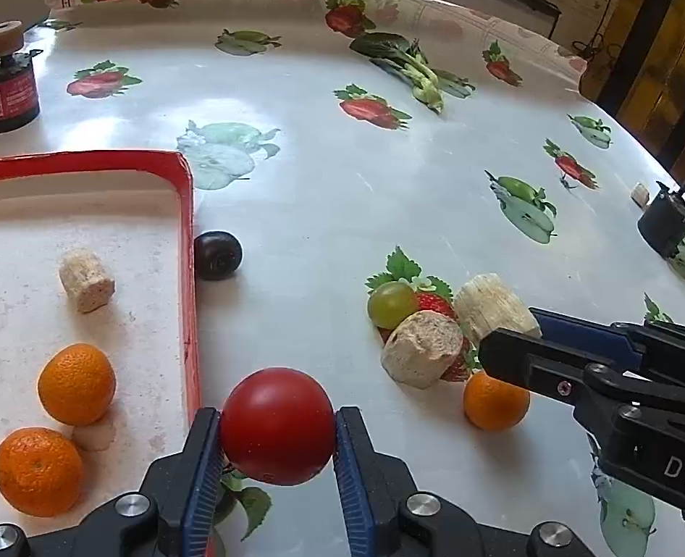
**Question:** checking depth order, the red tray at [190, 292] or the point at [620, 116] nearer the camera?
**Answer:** Should be the red tray at [190, 292].

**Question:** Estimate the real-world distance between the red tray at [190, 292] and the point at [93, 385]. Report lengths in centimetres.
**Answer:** Best guess: 6.3 centimetres.

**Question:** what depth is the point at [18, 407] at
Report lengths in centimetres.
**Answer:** Somewhere near 15.7 centimetres.

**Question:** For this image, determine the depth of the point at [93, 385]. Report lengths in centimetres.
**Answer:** It's roughly 15.1 centimetres from the lens.

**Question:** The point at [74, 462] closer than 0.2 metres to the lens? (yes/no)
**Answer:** Yes.

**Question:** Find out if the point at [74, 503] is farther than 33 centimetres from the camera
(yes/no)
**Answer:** No.

